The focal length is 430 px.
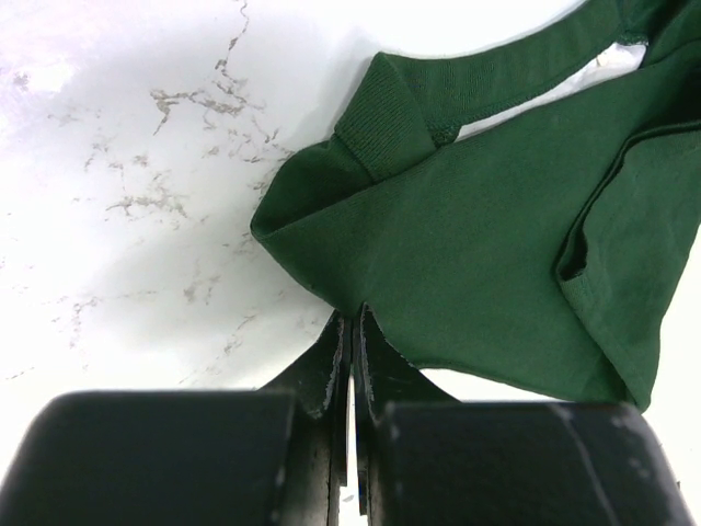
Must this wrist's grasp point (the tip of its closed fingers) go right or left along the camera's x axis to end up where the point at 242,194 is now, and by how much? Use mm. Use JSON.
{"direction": "left", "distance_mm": 33}

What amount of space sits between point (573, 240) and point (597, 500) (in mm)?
199

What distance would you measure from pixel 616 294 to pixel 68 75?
0.261 m

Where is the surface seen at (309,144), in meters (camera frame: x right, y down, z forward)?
(-0.015, -0.039, 0.137)

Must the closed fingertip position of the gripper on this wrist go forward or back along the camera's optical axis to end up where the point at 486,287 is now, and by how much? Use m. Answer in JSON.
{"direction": "forward", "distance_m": 0.035}

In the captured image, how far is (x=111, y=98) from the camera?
0.353 ft

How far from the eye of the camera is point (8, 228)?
0.343 ft

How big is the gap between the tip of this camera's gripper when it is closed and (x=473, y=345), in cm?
6.8

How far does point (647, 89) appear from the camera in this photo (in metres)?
0.204

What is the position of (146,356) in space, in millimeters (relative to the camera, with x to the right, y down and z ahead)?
(-64, 28, 130)

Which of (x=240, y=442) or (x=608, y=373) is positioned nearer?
(x=240, y=442)

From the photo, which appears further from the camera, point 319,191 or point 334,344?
point 319,191

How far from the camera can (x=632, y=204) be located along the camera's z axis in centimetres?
22.6

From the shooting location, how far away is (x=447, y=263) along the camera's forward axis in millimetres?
169

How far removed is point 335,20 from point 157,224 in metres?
0.081

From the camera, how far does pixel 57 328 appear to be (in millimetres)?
115

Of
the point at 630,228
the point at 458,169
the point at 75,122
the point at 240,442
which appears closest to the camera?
the point at 240,442

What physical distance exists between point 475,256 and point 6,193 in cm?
15.3

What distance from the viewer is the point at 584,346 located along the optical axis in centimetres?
23.4

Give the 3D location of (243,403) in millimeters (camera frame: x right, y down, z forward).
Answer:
(-9, 11, 34)

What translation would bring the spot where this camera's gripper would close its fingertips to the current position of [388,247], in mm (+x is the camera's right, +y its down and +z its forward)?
(13, -25, 2)

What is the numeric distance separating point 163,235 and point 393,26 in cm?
9.9

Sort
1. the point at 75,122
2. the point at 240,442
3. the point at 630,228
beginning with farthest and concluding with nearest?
the point at 630,228
the point at 75,122
the point at 240,442

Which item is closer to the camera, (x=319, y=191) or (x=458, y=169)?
(x=319, y=191)

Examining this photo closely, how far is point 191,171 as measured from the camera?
0.399 feet

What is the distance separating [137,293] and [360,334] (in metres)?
0.066

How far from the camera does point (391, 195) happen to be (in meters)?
0.145
